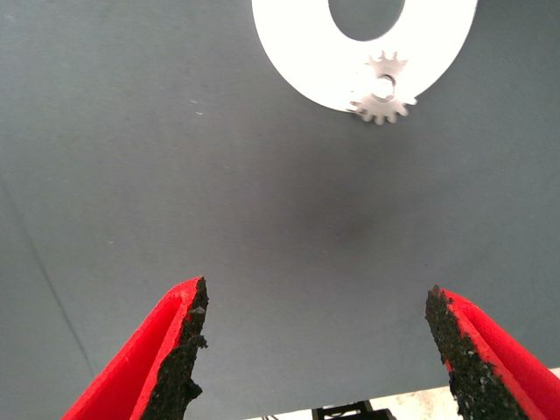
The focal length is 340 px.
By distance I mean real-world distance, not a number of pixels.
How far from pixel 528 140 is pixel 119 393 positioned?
11.88 inches

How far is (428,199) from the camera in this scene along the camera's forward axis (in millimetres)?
267

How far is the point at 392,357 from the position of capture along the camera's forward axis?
1.059 ft

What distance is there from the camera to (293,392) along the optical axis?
331 mm

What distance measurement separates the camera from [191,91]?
23.0 centimetres

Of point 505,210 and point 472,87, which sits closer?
point 472,87

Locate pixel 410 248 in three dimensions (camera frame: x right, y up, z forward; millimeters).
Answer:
(103, -28, 281)

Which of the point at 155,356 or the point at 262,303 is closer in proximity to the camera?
the point at 155,356

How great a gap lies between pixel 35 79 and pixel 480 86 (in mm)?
303

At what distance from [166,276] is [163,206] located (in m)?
0.060

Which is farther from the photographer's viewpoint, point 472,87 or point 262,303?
point 262,303

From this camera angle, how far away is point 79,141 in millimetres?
237

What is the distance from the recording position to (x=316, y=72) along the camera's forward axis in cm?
22.6

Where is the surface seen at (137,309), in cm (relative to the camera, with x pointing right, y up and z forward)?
(-12.5, -8.0, 28.7)

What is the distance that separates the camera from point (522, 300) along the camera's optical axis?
308 millimetres

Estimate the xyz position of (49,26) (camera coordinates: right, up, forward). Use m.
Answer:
(-0.149, 0.119, 0.213)

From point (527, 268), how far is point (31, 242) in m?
0.410

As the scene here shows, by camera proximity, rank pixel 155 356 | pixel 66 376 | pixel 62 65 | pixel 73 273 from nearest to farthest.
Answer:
pixel 155 356, pixel 62 65, pixel 73 273, pixel 66 376

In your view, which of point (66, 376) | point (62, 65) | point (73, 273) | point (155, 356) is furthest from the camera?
point (66, 376)

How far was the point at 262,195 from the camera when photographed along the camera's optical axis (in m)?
0.258

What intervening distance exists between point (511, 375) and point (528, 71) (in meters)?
0.250

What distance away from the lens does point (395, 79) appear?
0.752ft
